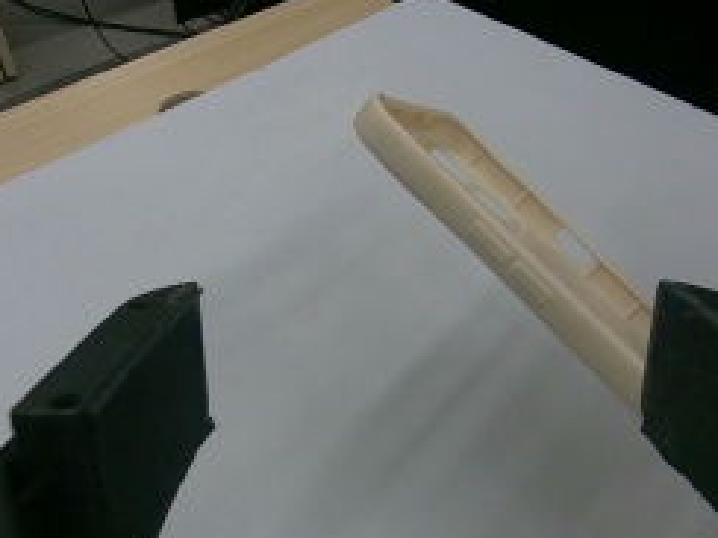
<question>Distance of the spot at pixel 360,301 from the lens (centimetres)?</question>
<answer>about 31 cm</answer>
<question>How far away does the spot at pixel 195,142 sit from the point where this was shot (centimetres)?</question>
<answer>about 39 cm</answer>
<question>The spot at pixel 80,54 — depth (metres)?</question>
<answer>about 1.69 m</answer>
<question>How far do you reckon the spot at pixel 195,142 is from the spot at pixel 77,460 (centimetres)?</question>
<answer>about 34 cm</answer>
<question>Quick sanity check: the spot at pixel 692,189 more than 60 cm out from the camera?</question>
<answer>no</answer>
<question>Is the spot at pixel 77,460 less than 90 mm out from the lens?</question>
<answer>yes</answer>
